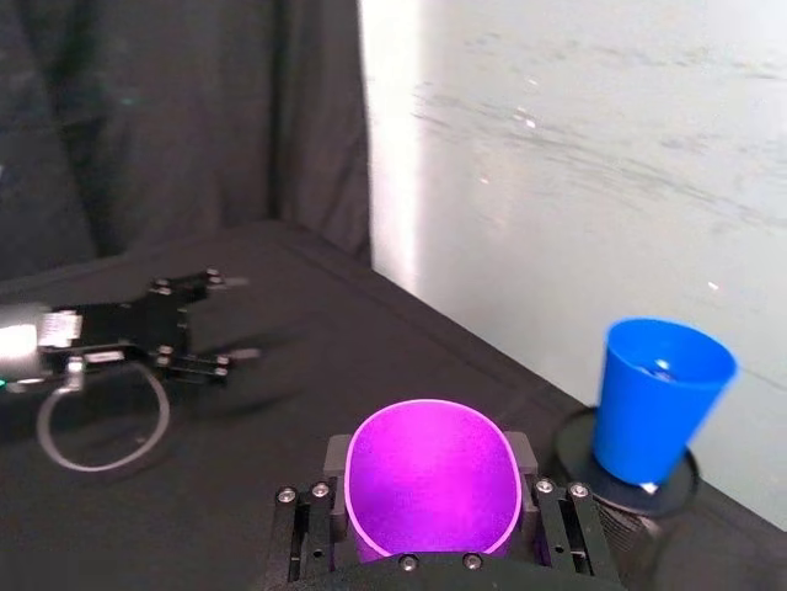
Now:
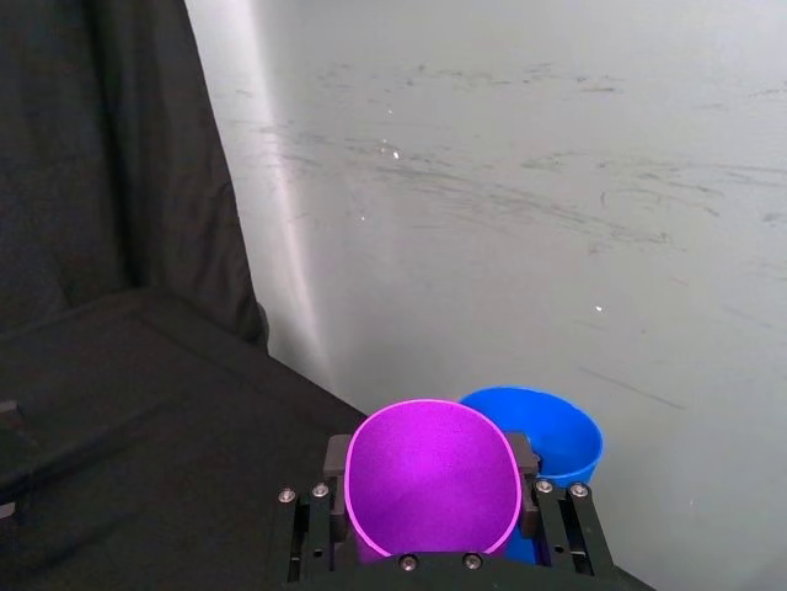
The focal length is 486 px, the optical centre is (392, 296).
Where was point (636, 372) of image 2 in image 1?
[740, 350]
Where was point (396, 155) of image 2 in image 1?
[530, 124]
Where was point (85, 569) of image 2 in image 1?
[275, 417]
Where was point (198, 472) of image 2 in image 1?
[351, 366]
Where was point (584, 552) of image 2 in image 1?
on the gripper
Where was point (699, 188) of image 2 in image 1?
out of view
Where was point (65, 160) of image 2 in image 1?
[241, 99]
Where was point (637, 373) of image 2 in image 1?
[741, 351]
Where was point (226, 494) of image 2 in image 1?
[377, 385]
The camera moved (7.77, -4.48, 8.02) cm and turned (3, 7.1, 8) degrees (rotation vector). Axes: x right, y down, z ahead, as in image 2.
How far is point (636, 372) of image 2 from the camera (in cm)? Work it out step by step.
Same point in image 1: (740, 350)
Lens distortion: small
With the camera's turn undone = (740, 350) rotated by (-3, -7.1, -8) degrees = (663, 329)
Parallax in y = 329 - 372 = -43 px
Pixels from centre = 329 - 296 = 33 px
Depth = (focal length * move down - pixels from centre * move ahead) / parallax = (486 * (-4.48) - 33 * 8.02) / (-43) = (-2177.28 - 264.66) / (-43) = -2441.94 / (-43) = 56.8 cm
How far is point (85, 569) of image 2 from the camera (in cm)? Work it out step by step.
Same point in image 1: (275, 417)
Lens distortion: small
With the camera's turn undone = (275, 417) rotated by (-3, -7.1, -8) degrees = (228, 470)
Parallax in x = 228 - 85 = 143 px
Pixels from centre = 228 - 392 = -164 px
Depth = (focal length * move right - pixels from centre * move ahead) / parallax = (486 * 7.77 - (-164) * 8.02) / 143 = (3776.22 - (-1315.28)) / 143 = 5091.5 / 143 = 35.6 cm
